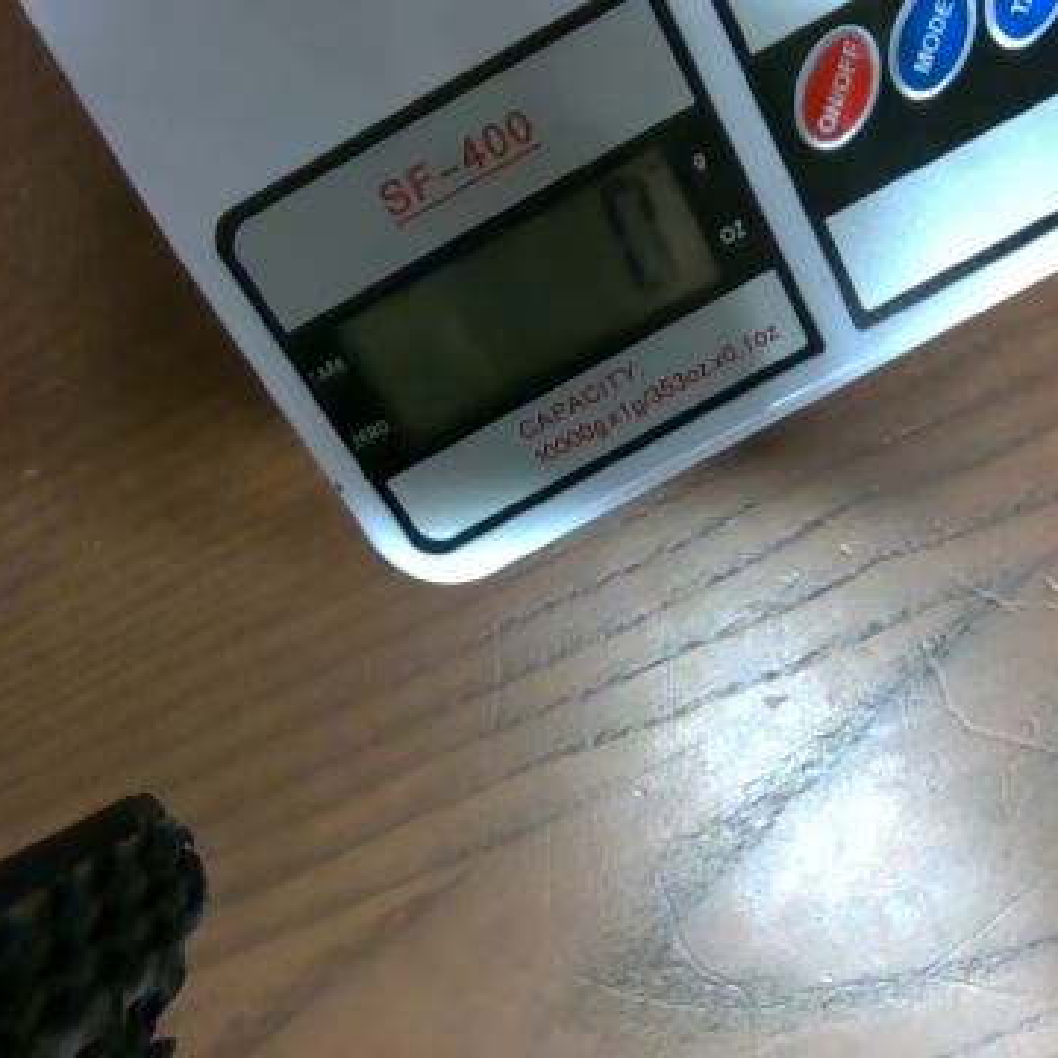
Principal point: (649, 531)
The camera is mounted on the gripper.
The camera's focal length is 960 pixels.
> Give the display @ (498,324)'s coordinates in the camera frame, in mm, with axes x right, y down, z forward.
-22, -29, 136
